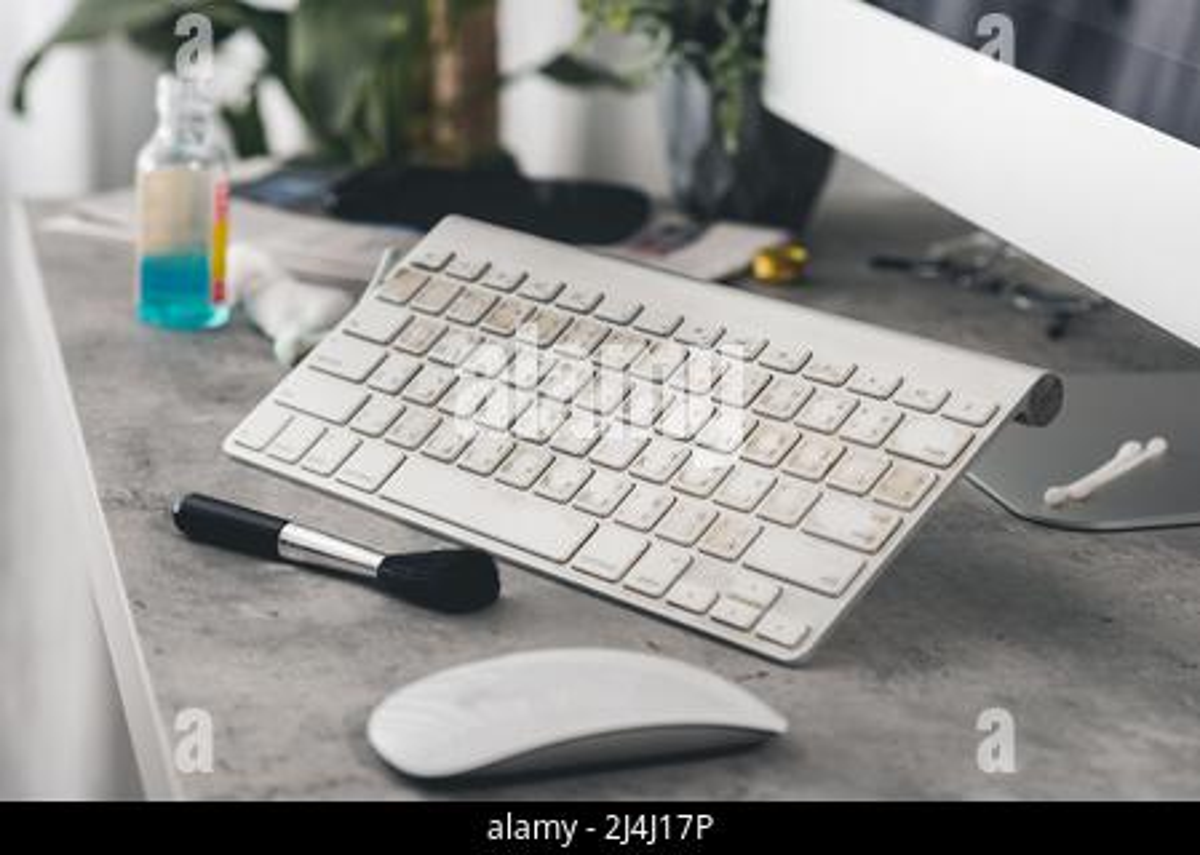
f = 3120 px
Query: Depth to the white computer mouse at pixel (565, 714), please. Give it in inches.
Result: 33.3 inches.
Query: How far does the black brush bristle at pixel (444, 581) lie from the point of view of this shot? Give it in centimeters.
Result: 92.9 centimeters.
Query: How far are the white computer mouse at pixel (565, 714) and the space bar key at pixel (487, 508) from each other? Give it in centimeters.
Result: 14.6 centimeters.
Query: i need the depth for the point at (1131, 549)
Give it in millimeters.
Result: 1012 millimeters.
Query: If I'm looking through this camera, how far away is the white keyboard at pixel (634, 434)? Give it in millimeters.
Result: 987 millimeters.
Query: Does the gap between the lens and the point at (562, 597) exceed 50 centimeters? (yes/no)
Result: Yes.
